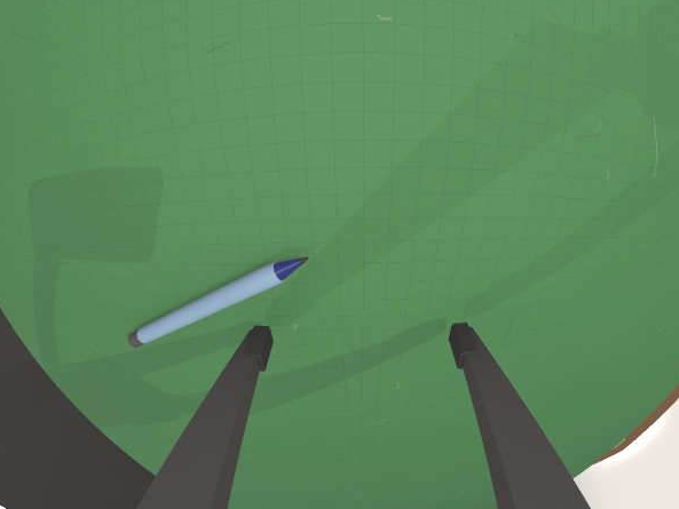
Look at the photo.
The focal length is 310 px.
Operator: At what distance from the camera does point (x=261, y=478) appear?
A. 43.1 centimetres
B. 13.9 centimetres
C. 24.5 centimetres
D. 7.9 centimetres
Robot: C
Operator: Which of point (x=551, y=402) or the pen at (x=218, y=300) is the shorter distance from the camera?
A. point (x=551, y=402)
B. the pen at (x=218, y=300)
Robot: B
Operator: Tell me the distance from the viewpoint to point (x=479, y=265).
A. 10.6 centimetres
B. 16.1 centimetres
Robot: A
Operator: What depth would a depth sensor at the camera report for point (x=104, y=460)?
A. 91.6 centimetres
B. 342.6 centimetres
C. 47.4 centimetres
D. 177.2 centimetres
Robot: C
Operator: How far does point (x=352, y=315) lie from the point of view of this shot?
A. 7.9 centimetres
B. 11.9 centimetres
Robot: B
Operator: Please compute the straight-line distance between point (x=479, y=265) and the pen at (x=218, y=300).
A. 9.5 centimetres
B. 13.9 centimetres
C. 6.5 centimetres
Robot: A
